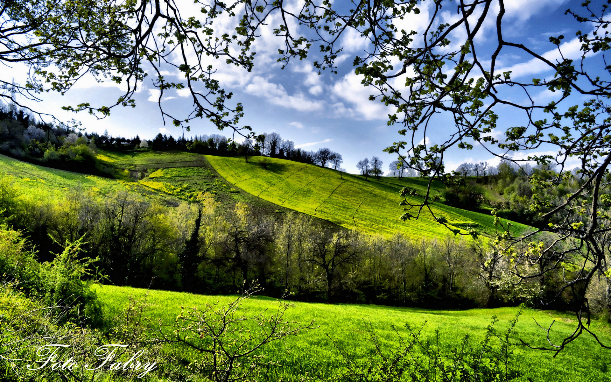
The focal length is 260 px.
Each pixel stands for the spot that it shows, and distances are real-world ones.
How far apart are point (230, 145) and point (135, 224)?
39288mm

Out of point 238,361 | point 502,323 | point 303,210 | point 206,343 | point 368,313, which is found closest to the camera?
point 238,361

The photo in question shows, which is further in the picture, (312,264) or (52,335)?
(312,264)

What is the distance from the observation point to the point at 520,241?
395 cm

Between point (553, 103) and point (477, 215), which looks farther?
point (477, 215)

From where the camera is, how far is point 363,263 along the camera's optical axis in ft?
141

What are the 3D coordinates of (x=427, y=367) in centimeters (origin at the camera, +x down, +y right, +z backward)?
(585, 405, -855)

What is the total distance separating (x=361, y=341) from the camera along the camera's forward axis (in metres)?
10.9

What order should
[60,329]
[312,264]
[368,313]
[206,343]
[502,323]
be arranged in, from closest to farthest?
[60,329]
[206,343]
[368,313]
[502,323]
[312,264]

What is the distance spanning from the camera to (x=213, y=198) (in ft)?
199

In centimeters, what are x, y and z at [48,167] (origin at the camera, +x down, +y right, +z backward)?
(-514, -5653, -5675)

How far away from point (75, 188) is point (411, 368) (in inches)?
2332

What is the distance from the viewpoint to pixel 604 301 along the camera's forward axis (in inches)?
1002

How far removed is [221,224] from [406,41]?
149 feet

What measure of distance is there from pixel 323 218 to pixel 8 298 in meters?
49.9

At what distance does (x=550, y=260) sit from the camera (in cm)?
414

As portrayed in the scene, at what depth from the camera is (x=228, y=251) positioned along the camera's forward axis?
128 feet

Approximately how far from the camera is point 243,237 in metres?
39.5

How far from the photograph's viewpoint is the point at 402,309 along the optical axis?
110 feet

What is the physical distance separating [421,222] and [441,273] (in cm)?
1544

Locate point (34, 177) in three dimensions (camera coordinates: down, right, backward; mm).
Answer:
(-2563, -50164, -47812)

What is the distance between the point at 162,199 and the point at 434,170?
62.1m

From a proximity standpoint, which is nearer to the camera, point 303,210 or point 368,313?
point 368,313
